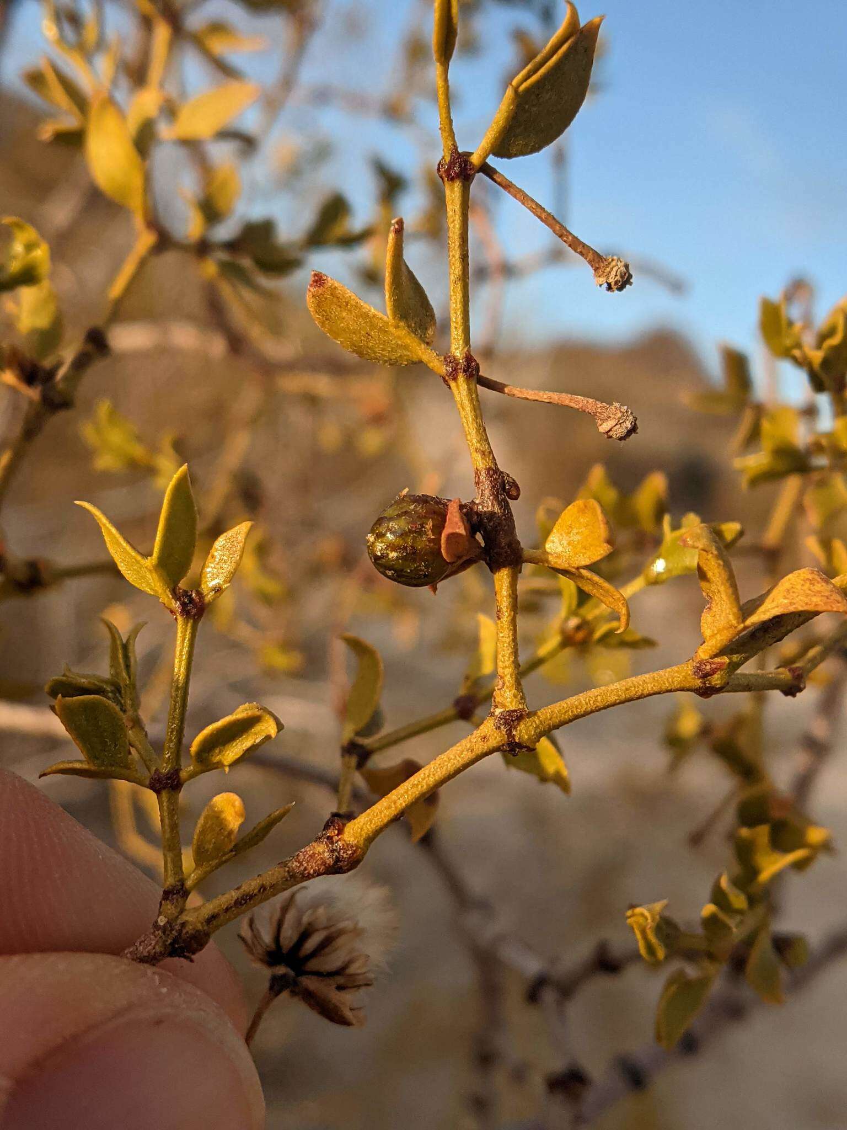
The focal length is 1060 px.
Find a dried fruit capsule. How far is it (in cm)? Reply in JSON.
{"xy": [410, 540], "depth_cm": 6.6}
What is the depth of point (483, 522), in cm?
6.8
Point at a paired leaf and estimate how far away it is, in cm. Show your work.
Pixel: (549, 89)
Edges: (509, 156), (598, 16)
Size in pixels = sqrt((598 - 509)^2 + (156 - 16)^2) = 166 px
Physical size: about 1.1 cm
Distance from the camera = focal length * physical size / size in pixels = 1060 * 1.1 / 166 = 7.0 cm
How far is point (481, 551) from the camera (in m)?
0.068
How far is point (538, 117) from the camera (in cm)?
7.2
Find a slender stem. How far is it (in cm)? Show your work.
Pixel: (174, 758)
Edges: (167, 914), (183, 616)
Size in pixels = sqrt((183 - 167)^2 + (914 - 616)^2) = 298 px
Physical size: about 2.0 cm
Distance from the camera = focal length * physical size / size in pixels = 1060 * 2.0 / 298 = 7.1 cm
